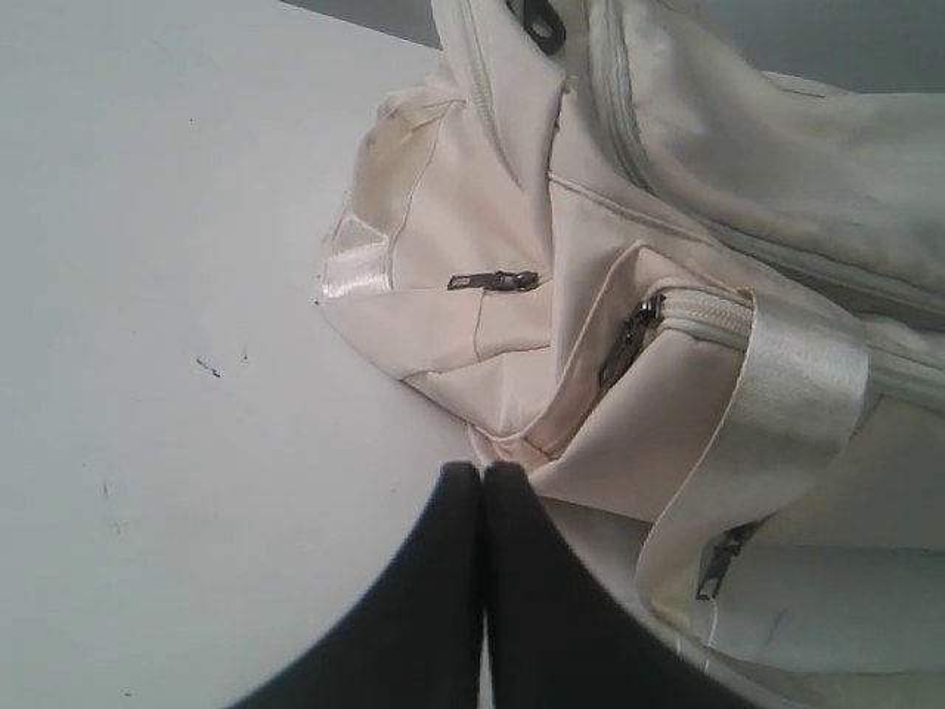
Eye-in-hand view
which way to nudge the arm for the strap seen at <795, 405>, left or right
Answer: Right, I think.
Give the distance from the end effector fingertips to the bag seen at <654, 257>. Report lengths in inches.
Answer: It measures 5.0 in.
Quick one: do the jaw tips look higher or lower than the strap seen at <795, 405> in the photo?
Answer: In the photo, the jaw tips appear lower than the strap seen at <795, 405>.
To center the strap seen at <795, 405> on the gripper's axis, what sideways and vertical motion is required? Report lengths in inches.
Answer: Go 3.6 in right and 1.0 in down.
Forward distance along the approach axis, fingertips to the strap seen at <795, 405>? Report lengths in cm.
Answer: 8.8 cm from the fingertips.
